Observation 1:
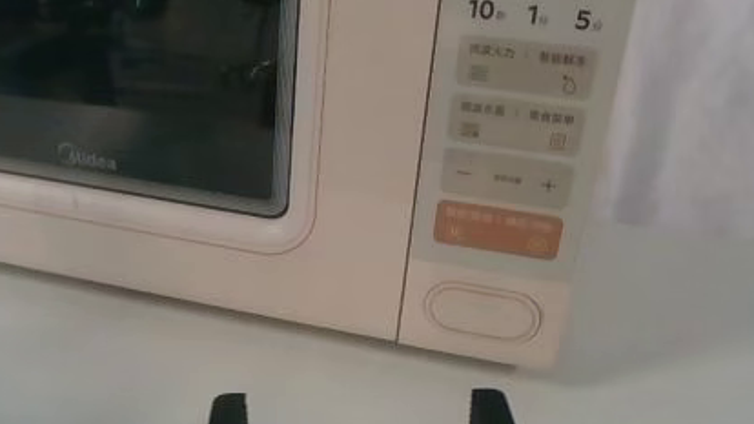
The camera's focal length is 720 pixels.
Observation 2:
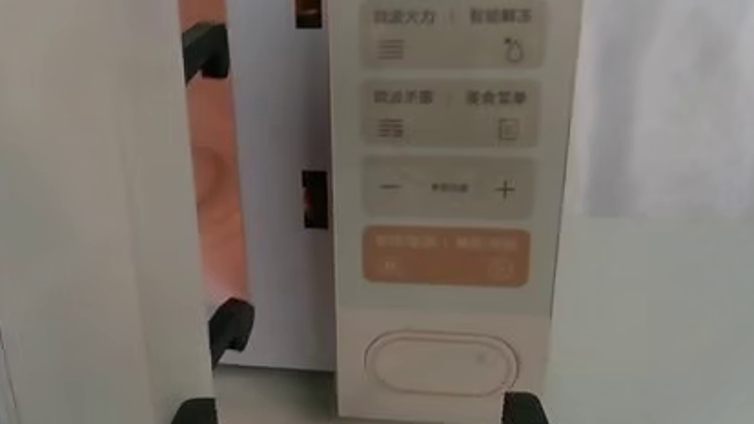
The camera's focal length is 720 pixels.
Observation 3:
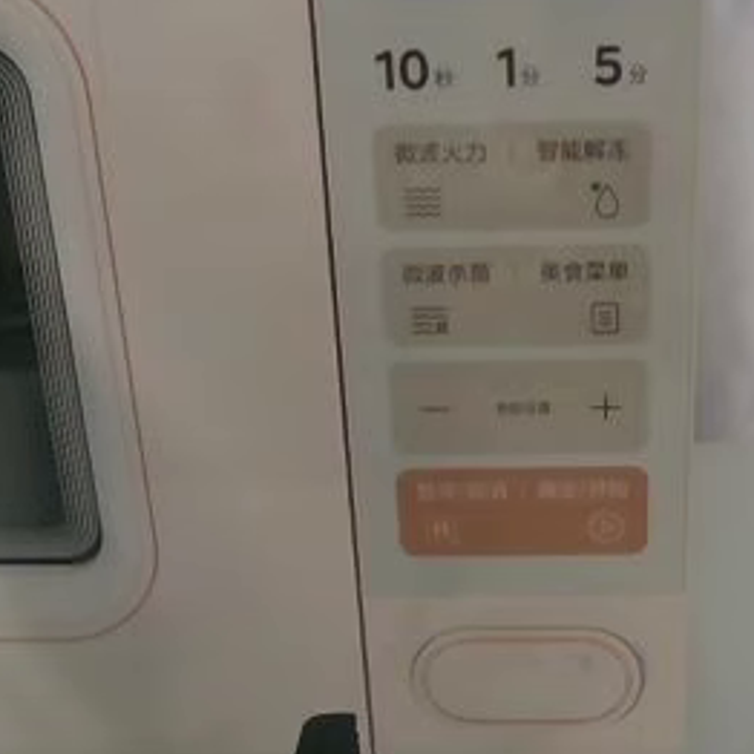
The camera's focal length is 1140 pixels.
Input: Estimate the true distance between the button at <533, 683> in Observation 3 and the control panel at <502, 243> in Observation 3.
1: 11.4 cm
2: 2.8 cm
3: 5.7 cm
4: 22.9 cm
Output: 1
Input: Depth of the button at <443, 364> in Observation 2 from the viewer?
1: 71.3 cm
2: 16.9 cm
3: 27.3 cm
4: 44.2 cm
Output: 3
